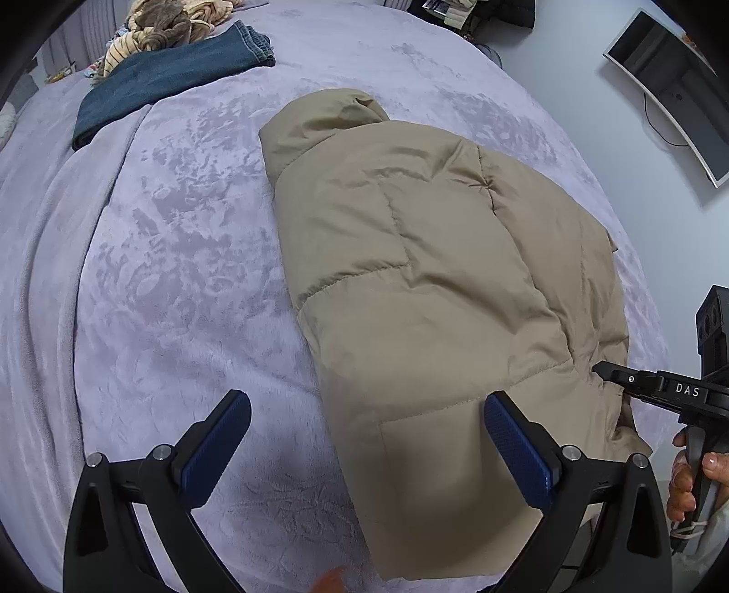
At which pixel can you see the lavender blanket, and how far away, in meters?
(159, 273), 0.205 meters

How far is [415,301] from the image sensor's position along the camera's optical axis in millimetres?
142

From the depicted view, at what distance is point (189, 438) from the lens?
2.80 inches

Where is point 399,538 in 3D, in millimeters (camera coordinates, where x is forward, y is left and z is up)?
(112, -17, -117)

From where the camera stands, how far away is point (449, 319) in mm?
140

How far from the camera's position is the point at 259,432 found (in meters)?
0.18

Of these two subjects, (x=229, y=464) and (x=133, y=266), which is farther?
(x=133, y=266)

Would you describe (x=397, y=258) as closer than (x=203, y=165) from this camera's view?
Yes

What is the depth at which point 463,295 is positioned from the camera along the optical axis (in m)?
0.15

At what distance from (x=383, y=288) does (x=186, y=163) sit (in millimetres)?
284

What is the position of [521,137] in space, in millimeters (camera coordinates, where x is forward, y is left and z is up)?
(402, -295, 333)

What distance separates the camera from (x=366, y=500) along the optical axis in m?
0.13

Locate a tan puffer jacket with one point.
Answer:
(433, 283)

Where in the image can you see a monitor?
(674, 86)

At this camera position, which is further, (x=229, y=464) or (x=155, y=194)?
(x=155, y=194)

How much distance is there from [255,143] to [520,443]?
355 millimetres

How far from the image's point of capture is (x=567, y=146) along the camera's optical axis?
42.9 centimetres

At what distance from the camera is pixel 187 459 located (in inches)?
2.42

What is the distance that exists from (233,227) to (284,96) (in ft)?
0.83

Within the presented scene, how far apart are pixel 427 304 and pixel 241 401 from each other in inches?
3.89
